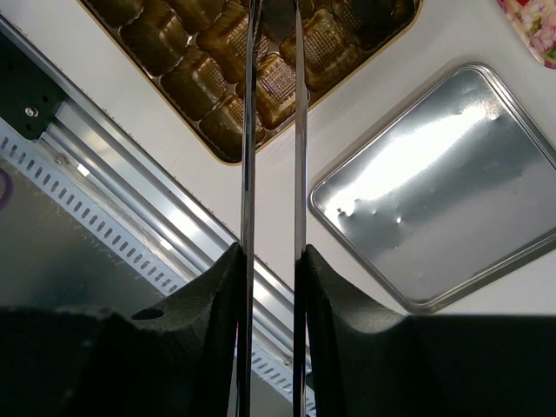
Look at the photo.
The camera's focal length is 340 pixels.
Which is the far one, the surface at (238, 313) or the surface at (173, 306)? surface at (238, 313)
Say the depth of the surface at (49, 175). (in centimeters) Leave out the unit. 37.4
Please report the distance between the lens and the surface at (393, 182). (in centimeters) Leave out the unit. 30.9
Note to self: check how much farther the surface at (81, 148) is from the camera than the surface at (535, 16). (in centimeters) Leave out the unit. 11.3
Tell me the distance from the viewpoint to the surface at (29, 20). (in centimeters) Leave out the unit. 30.8
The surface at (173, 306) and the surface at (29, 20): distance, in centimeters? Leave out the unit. 36.1
